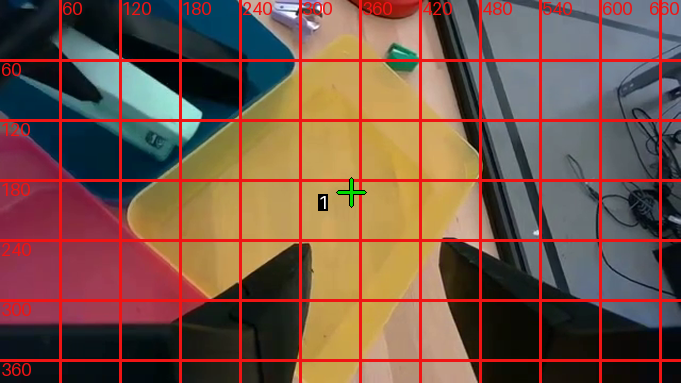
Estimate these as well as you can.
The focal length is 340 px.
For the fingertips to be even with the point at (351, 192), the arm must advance 23.0 cm.
